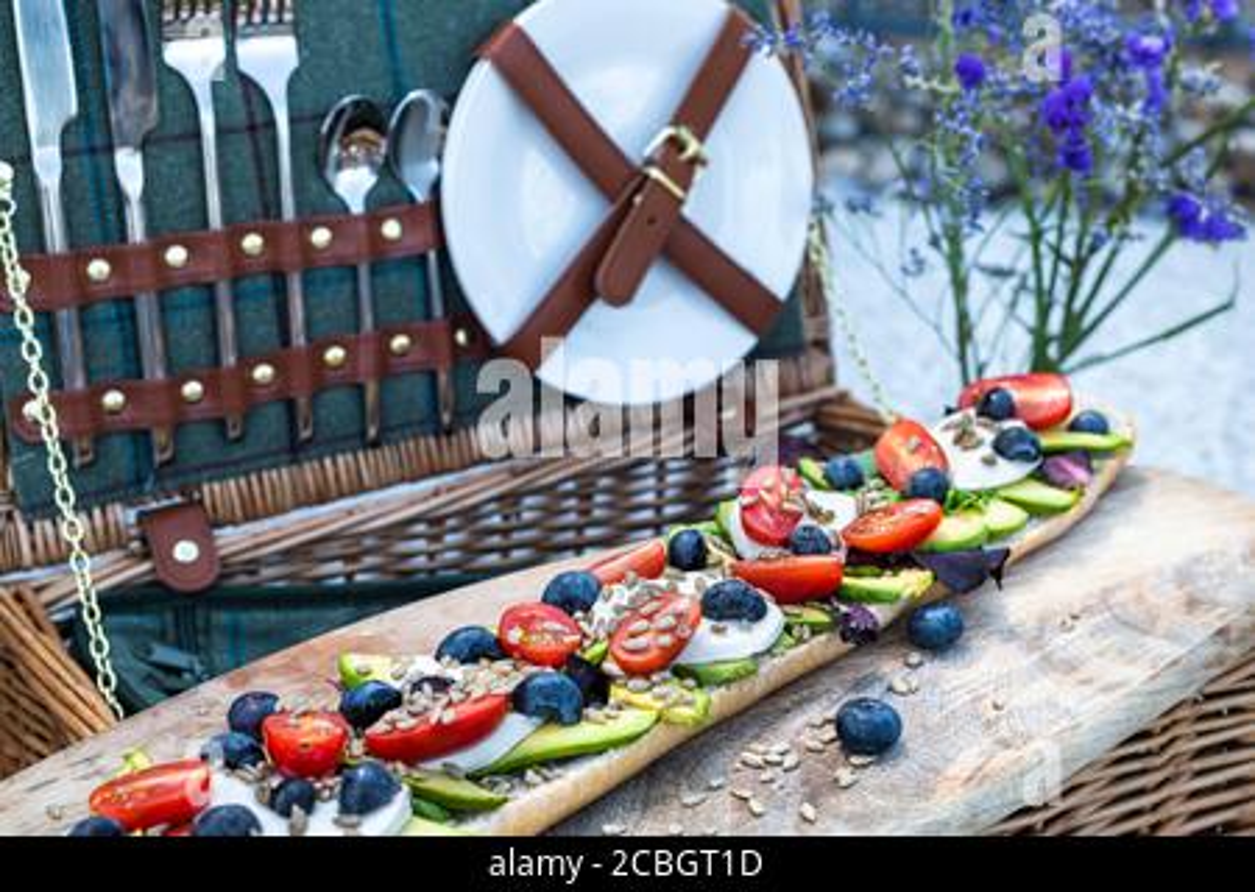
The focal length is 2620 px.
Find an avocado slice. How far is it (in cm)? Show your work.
Pixel: (573, 740)
Edges: (475, 773), (656, 717)
Span in the image = √((656 − 475)² + (773 − 717)²) = 189 px
Physical span ≈ 4.8 cm
Depth = focal length × physical span ÷ span in the image = 2620 × 4.8 ÷ 189 = 66.5 cm
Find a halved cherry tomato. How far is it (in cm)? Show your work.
Pixel: (439, 731)
Edges: (369, 751), (508, 709)
Span in the image = √((508 − 369)² + (751 − 709)²) = 145 px
Physical span ≈ 3.6 cm
Depth = focal length × physical span ÷ span in the image = 2620 × 3.6 ÷ 145 = 65.0 cm
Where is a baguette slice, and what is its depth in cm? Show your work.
Pixel: (759, 687)
Edges: (469, 832), (1128, 458)
Span in the image = √((1128 − 469)² + (832 − 458)²) = 758 px
Physical span ≈ 19.3 cm
Depth = focal length × physical span ÷ span in the image = 2620 × 19.3 ÷ 758 = 66.7 cm
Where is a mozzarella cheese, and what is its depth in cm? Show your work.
Pixel: (977, 452)
Edges: (941, 422), (1019, 480)
Span in the image = √((1019 − 941)² + (480 − 422)²) = 97 px
Physical span ≈ 3.0 cm
Depth = focal length × physical span ÷ span in the image = 2620 × 3.0 ÷ 97 = 81.0 cm
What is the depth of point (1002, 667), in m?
0.737
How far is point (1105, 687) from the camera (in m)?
0.721
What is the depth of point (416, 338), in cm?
85.5
